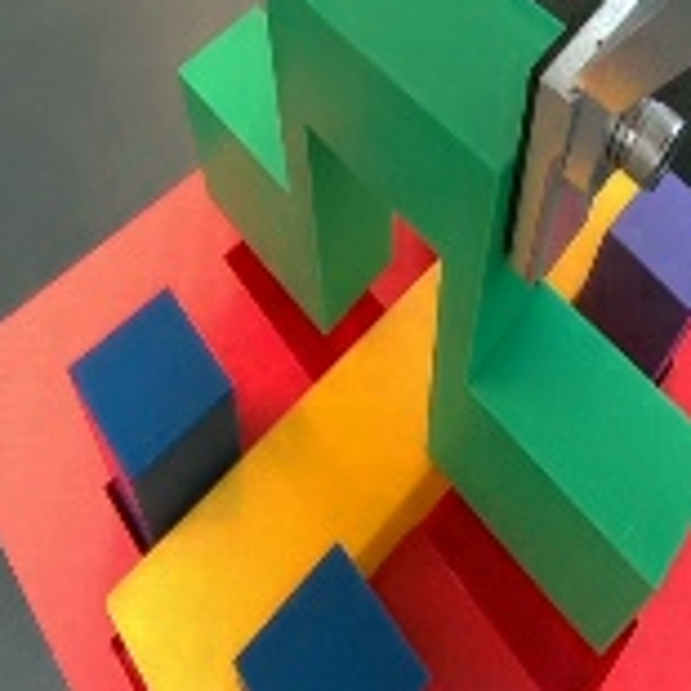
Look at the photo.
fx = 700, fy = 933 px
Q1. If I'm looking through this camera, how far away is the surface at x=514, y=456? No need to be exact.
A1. about 16 centimetres

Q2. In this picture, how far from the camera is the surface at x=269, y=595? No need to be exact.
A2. about 18 centimetres

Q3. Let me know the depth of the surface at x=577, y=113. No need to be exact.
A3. about 10 centimetres

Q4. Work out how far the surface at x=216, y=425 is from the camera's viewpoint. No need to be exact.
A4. about 18 centimetres

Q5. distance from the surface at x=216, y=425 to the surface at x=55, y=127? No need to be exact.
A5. about 22 centimetres

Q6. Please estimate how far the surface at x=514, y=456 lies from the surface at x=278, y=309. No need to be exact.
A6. about 16 centimetres

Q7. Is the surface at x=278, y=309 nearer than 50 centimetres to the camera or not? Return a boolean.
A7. true

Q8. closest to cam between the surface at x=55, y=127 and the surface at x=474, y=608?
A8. the surface at x=474, y=608

